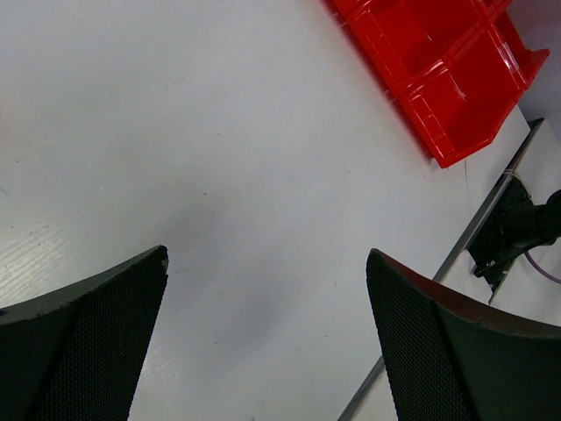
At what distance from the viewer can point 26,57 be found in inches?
11.01

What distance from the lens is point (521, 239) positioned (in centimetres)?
51.2

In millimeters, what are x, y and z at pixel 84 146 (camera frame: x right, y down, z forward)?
(-167, -56, 291)

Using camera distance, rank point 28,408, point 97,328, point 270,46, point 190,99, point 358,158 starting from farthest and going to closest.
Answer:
point 358,158 > point 270,46 > point 190,99 > point 97,328 > point 28,408

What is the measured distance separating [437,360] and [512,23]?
71.9 cm

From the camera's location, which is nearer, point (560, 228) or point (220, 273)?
point (220, 273)

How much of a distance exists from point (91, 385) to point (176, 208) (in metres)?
0.240

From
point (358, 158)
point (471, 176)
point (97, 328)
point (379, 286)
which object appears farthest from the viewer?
point (471, 176)

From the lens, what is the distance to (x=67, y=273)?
273 millimetres

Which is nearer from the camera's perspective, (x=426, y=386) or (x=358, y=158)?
(x=426, y=386)

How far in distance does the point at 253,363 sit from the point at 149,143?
0.768 feet

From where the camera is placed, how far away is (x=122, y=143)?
0.306m

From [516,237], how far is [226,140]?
18.12 inches

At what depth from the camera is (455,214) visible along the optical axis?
0.515 m

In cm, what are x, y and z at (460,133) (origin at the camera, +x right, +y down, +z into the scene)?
(26.7, -11.6, 50.1)

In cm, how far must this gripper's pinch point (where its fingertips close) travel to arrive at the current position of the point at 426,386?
8.0

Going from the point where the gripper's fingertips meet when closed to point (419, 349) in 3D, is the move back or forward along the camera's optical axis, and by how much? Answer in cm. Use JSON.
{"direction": "back", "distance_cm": 5.6}

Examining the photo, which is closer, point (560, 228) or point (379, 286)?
point (379, 286)

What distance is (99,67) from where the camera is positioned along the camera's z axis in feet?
1.001

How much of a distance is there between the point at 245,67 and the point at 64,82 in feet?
0.580

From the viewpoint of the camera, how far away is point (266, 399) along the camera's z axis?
33.8 cm

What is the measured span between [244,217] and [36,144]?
7.42 inches

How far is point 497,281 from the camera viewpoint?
53.9 centimetres

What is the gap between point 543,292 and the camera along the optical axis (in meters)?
0.610

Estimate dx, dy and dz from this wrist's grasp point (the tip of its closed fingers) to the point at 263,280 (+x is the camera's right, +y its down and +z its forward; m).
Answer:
(-0.010, 0.052, 0.204)

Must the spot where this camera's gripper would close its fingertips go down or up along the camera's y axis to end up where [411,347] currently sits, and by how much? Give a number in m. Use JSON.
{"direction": "down", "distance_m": 0.021}

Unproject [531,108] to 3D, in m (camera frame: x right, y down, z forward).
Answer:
(0.501, -0.207, 0.673)
